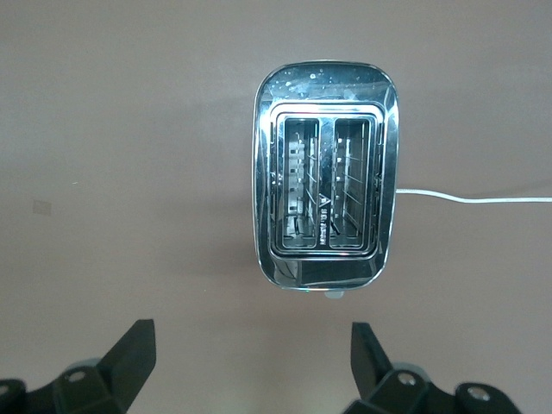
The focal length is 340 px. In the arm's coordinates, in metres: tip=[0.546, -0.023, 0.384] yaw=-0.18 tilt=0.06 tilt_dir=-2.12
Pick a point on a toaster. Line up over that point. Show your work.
Toaster: at (327, 172)
Where the gripper would land: (270, 230)
Offset right in the picture ≈ 0.062 m
Offset up in the picture ≈ 0.062 m
Picture right, in the arm's axes = (cos(yaw), sin(yaw)) = (cos(-0.18), sin(-0.18)) = (0.984, -0.179)
Picture up, in the arm's axes = (-sin(yaw), cos(yaw)) = (0.179, 0.984)
Move = offset right × picture right + offset up × picture up = 0.062 × (0.984, -0.179) + 0.062 × (0.179, 0.984) = (0.072, 0.050) m
Target = tip + move = (0.546, -0.023) + (0.072, 0.050) = (0.618, 0.027) m
Length of the move = √(0.072² + 0.050²) = 0.088 m
Lined up before the move (within 0.02 m)? 0.088 ≥ 0.02, so no
